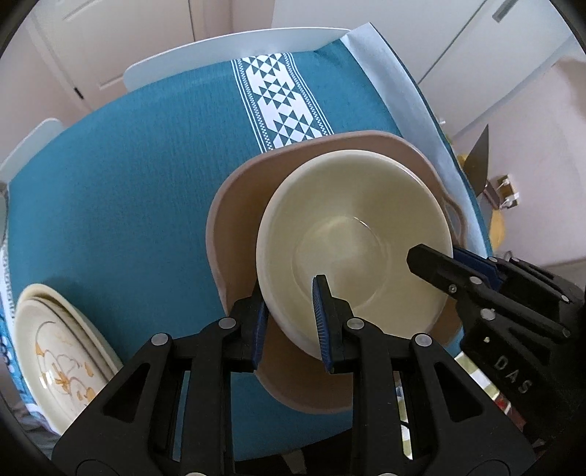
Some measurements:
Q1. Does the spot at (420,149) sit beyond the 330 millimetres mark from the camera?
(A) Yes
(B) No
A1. B

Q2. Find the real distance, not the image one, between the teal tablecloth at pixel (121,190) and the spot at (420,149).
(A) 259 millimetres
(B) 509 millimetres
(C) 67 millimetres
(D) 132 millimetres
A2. A

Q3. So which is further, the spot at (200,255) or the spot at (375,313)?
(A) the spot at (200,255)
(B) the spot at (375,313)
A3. A

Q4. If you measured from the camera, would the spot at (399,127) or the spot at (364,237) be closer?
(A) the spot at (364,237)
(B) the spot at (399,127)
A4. A

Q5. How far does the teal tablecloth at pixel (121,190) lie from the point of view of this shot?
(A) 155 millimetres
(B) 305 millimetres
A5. A

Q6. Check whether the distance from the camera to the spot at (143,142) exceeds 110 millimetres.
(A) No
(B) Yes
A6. B

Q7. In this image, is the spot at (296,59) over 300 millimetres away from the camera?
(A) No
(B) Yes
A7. A

